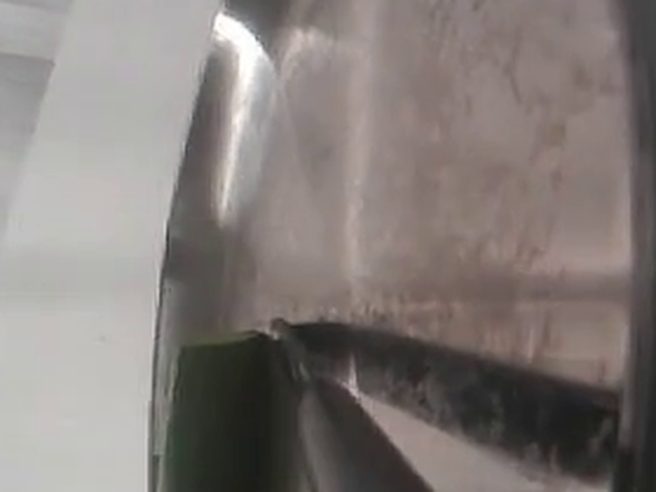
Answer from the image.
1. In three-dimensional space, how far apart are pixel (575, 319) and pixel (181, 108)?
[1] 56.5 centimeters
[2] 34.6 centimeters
2
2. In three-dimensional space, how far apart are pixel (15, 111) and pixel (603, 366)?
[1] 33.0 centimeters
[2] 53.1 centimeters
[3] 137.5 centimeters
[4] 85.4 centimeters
4
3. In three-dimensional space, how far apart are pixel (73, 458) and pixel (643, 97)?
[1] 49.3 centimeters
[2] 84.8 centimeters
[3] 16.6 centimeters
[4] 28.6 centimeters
1
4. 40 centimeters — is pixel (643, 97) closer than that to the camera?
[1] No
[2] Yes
2
